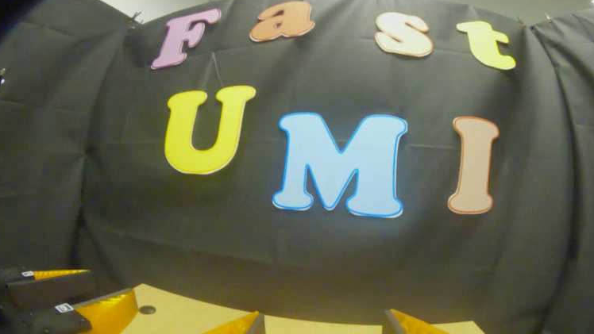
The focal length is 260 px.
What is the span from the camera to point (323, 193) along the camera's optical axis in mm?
657

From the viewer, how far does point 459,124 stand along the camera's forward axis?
1.954 ft

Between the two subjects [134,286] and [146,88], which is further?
[146,88]

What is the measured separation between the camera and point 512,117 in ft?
1.87

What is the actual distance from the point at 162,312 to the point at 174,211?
1.152 ft

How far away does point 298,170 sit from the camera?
2.224ft

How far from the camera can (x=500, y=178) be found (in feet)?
1.83

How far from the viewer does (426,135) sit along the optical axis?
0.62m

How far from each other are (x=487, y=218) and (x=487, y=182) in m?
0.12

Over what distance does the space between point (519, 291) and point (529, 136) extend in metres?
0.56

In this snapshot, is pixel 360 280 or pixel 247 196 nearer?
pixel 360 280

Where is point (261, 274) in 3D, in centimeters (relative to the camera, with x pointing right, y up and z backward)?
(-10.6, -33.9, -65.0)

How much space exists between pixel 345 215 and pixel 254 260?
292 millimetres

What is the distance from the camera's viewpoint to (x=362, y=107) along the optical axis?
668 mm

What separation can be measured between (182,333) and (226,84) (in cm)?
81.6

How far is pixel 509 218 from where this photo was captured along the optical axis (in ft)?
1.76

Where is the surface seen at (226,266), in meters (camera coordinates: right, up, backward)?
(-0.214, -0.323, -0.670)

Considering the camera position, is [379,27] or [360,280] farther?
[379,27]

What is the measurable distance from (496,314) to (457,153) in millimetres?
590

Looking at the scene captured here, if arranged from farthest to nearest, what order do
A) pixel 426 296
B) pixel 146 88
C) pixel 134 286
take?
pixel 146 88 → pixel 134 286 → pixel 426 296

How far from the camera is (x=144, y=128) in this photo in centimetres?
76.1

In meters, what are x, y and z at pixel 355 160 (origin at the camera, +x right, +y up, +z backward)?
(0.151, 0.021, -0.652)

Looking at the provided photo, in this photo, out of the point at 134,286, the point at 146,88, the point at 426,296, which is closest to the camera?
the point at 426,296
